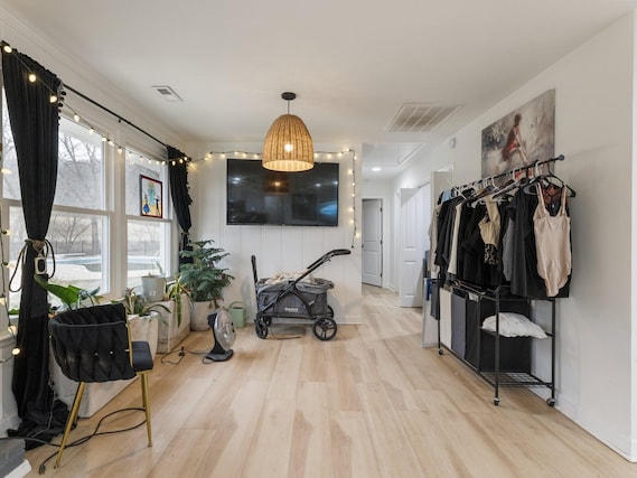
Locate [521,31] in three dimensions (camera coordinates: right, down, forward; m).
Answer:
(1.31, -1.35, 2.09)

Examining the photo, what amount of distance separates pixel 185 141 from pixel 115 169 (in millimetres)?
1604

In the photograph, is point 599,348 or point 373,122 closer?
point 599,348

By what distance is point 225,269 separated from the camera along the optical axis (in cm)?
426

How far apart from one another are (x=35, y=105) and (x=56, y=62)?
52 centimetres

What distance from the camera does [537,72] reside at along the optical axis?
2.60m

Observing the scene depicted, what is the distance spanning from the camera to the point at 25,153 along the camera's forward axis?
6.11 ft

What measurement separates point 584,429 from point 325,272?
2.93 metres

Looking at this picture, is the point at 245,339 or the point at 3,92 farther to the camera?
the point at 245,339

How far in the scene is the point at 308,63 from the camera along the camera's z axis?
2.41 meters

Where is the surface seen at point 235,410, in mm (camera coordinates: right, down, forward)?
(-604, 1239, 2224)

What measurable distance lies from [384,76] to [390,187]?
5.11 metres

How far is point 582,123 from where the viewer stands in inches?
87.0

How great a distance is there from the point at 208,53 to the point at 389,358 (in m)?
3.18

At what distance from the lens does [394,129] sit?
3902mm

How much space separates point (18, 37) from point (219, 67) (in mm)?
1264

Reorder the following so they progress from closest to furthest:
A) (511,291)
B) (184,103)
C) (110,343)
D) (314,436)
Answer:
1. (110,343)
2. (314,436)
3. (511,291)
4. (184,103)

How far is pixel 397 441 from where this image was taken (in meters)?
1.94

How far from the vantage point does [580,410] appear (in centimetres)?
219

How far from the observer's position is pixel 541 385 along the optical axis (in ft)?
8.05

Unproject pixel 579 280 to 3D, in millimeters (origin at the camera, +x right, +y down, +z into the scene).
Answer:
(1783, 284, 2221)

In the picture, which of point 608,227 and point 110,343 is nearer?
point 110,343

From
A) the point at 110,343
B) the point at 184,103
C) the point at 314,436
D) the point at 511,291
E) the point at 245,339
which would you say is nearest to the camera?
the point at 110,343
